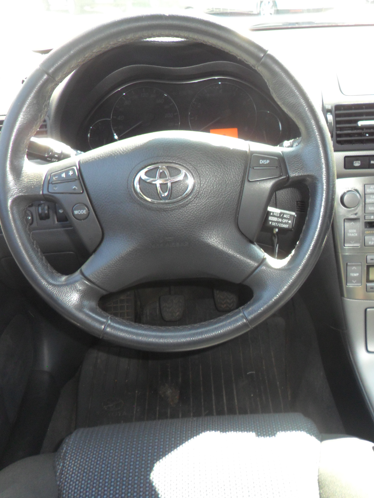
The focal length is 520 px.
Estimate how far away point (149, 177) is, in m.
0.56
